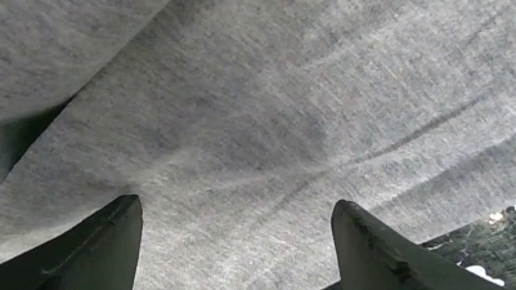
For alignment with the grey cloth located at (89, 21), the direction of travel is left.
